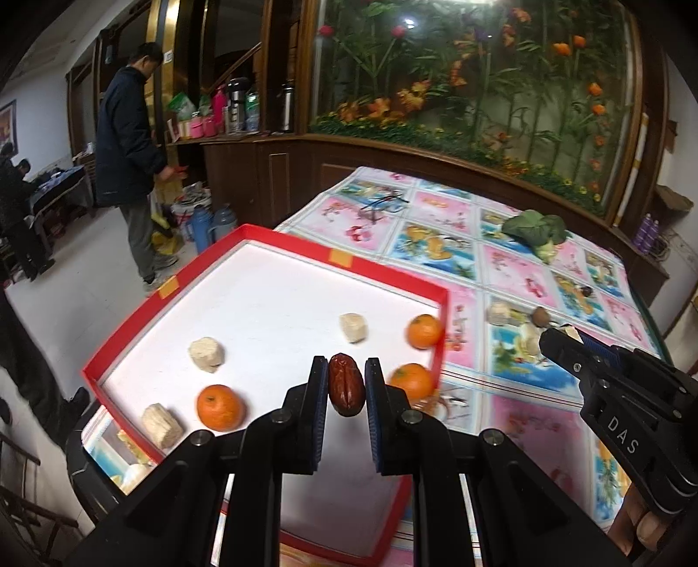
- is the red-rimmed tray at [144, 305] behind the dark red date at [346, 384] depth-wise
(Y/N)
- Y.
- is the point at [480, 308] behind the point at [543, 212] depth-wise
(Y/N)
- N.
- is the point at [318, 213] behind the point at [198, 370] depth-wise
(Y/N)
- Y.
